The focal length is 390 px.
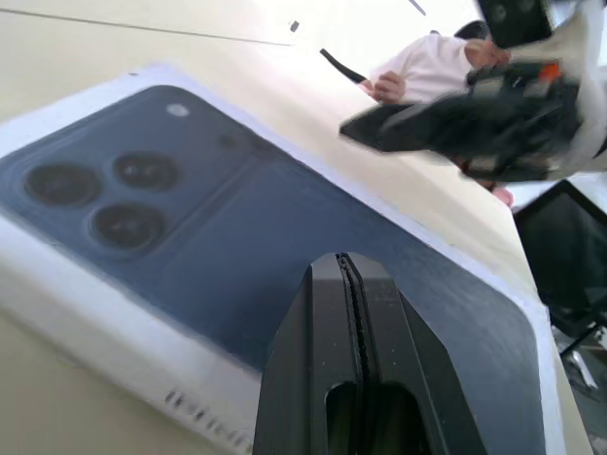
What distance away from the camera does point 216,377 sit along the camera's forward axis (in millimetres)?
93

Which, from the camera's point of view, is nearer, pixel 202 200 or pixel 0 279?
pixel 0 279

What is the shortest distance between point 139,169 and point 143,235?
0.085 ft

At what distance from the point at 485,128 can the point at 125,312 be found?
6.71 inches

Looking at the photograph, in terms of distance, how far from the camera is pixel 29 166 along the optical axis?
0.344ft

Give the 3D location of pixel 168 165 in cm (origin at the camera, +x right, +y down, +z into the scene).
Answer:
(-4.5, -2.0, 12.7)

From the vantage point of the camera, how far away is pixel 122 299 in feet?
0.311

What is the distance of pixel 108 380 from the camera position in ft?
0.310

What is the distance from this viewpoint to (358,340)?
6.5 centimetres

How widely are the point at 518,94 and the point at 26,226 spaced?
196 millimetres

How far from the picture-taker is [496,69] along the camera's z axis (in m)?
0.193

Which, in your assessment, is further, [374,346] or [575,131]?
[575,131]

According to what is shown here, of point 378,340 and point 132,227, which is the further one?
point 132,227

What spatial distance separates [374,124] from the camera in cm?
17.9

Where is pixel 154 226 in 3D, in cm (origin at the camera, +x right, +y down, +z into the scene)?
(-4.3, 0.0, 11.0)

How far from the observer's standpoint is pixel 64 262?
0.311ft

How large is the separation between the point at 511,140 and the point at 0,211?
197 mm

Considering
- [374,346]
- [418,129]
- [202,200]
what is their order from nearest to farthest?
[374,346], [202,200], [418,129]

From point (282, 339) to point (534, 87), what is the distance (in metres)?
0.175

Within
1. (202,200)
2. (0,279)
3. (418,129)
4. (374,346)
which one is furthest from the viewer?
(418,129)

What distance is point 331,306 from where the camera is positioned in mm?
69

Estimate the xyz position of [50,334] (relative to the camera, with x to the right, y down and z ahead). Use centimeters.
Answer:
(-6.0, 2.6, 9.0)

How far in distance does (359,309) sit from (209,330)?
46mm
